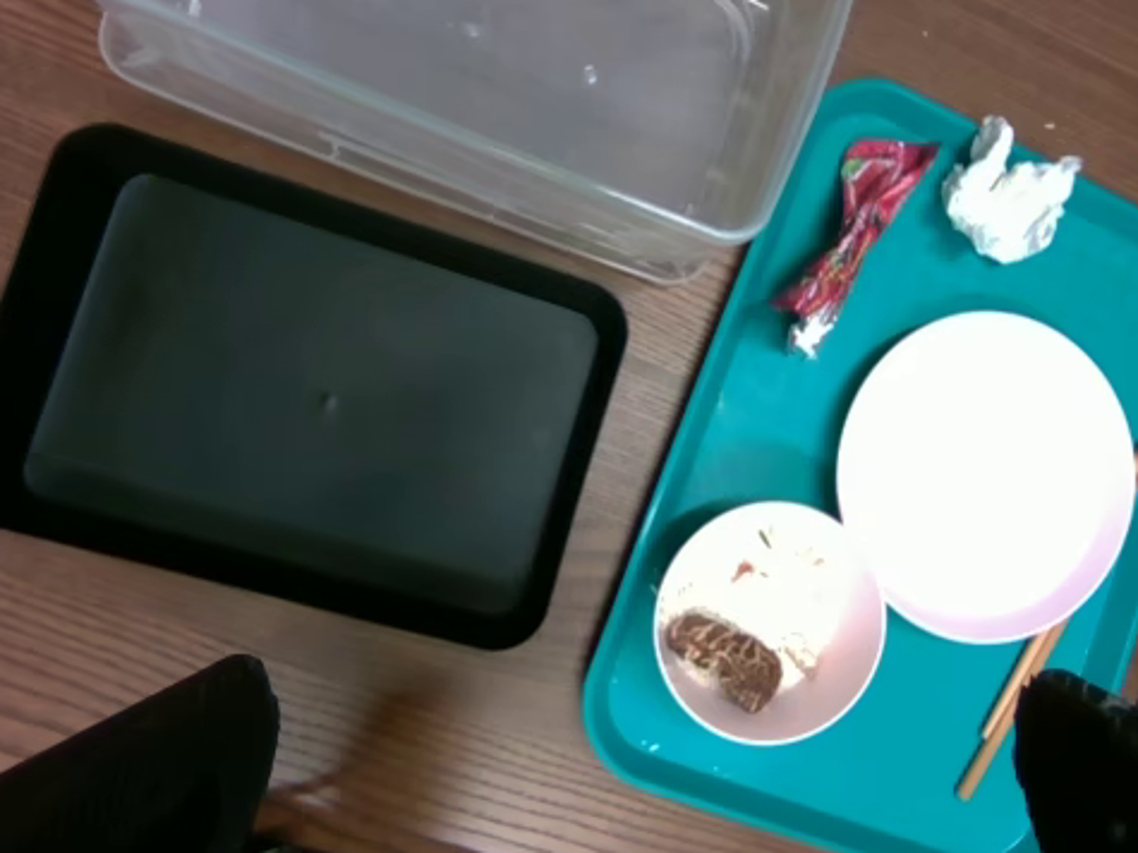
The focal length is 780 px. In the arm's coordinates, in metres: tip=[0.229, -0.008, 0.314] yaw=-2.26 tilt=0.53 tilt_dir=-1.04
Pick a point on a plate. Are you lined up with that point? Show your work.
Plate: at (985, 449)
Spot straight below the gripper: (524, 511)
Error right in the image ≈ 0.265 m
Error up in the image ≈ 0.035 m
Image right, in the arm's axes = (cos(yaw), sin(yaw)) = (cos(-2.26), sin(-2.26)) = (-0.636, -0.772)
Image up, in the arm's axes = (-sin(yaw), cos(yaw)) = (0.772, -0.636)
Move = error right * image right + error up * image up = 0.265 * (-0.636, -0.772) + 0.035 * (0.772, -0.636) = (-0.142, -0.227) m
New position = tip + move = (0.229, -0.008) + (-0.142, -0.227) = (0.087, -0.235) m
Distance to move = sqrt((-0.142)^2 + (-0.227)^2) = 0.268 m
Lined up (within 0.02 m)? 0.268 >= 0.02, so no
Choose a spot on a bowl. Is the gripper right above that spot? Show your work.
Bowl: at (767, 571)
Spot straight below the gripper: (524, 511)
Error right in the image ≈ 0.128 m
Error up in the image ≈ -0.032 m
Image right, in the arm's axes = (cos(yaw), sin(yaw)) = (cos(-2.26), sin(-2.26)) = (-0.636, -0.772)
Image up, in the arm's axes = (-sin(yaw), cos(yaw)) = (0.772, -0.636)
Move = error right * image right + error up * image up = 0.128 * (-0.636, -0.772) + (-0.032) * (0.772, -0.636) = (-0.106, -0.078) m
New position = tip + move = (0.229, -0.008) + (-0.106, -0.078) = (0.123, -0.086) m
Distance to move = sqrt((-0.106)^2 + (-0.078)^2) = 0.132 m
Lined up (within 0.02 m)? 0.132 >= 0.02, so no
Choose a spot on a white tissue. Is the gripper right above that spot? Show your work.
White tissue: at (1007, 200)
Spot straight below the gripper: (524, 511)
Error right in the image ≈ 0.260 m
Error up in the image ≈ 0.173 m
Image right, in the arm's axes = (cos(yaw), sin(yaw)) = (cos(-2.26), sin(-2.26)) = (-0.636, -0.772)
Image up, in the arm's axes = (-sin(yaw), cos(yaw)) = (0.772, -0.636)
Move = error right * image right + error up * image up = 0.260 * (-0.636, -0.772) + 0.173 * (0.772, -0.636) = (-0.032, -0.311) m
New position = tip + move = (0.229, -0.008) + (-0.032, -0.311) = (0.197, -0.319) m
Distance to move = sqrt((-0.032)^2 + (-0.311)^2) = 0.313 m
Lined up (within 0.02 m)? 0.313 >= 0.02, so no
